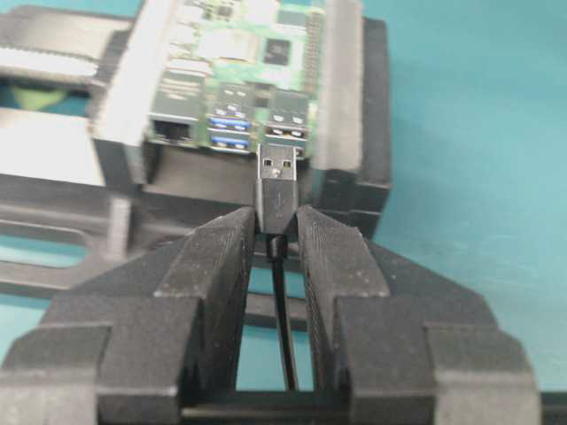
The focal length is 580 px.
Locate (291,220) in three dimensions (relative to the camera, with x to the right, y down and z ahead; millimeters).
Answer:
(3, 0, 170)

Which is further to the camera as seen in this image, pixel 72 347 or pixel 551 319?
pixel 551 319

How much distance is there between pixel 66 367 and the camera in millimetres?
70

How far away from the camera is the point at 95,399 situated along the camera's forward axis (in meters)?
0.068

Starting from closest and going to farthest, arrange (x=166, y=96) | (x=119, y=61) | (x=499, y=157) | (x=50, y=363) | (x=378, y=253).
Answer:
(x=50, y=363), (x=378, y=253), (x=166, y=96), (x=119, y=61), (x=499, y=157)

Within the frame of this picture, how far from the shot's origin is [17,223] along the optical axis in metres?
0.237

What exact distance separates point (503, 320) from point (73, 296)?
0.200 metres

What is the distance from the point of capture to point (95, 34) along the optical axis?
0.290 m

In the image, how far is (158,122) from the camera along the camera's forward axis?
0.198 m

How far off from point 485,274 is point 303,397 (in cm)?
19.9

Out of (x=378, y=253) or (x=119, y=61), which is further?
(x=119, y=61)

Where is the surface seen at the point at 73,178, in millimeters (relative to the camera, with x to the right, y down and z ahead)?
(-81, -17, 226)

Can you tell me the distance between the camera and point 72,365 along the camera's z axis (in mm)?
70

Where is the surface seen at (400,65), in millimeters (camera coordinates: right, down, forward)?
(76, -98, 364)

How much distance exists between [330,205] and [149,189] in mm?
71

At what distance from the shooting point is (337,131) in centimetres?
22.0

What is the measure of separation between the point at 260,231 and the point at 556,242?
0.172 m

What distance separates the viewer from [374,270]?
3.97 inches

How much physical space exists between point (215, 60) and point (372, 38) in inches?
3.29

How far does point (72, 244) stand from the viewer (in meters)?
0.246

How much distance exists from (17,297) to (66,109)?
113 millimetres

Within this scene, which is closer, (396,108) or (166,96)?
(166,96)

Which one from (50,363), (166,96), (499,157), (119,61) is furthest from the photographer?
(499,157)
